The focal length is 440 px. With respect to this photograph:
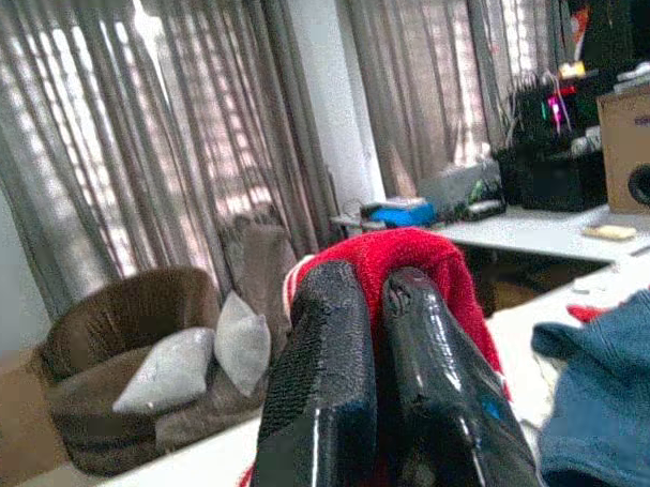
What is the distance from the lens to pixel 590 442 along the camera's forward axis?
15.80 inches

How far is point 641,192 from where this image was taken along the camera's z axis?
44.09 inches

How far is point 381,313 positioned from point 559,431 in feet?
1.470

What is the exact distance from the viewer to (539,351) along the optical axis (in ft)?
2.025

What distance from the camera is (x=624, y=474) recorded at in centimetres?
36.7

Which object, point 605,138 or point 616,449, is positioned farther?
point 605,138

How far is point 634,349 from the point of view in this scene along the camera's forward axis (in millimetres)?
468

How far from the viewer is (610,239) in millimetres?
1018

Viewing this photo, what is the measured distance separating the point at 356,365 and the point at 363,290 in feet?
0.081

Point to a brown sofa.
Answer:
(124, 332)

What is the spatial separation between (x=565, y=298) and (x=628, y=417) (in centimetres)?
40.1

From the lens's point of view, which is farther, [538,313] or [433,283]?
[538,313]

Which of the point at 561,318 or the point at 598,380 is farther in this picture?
the point at 561,318

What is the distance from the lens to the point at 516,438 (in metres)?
0.062

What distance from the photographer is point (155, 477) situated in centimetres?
60.6

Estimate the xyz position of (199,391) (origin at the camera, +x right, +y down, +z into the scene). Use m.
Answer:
(-0.365, 0.433, 1.282)

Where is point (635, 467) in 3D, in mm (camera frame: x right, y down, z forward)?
(267, 193, 372)

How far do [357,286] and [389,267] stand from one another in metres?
0.011
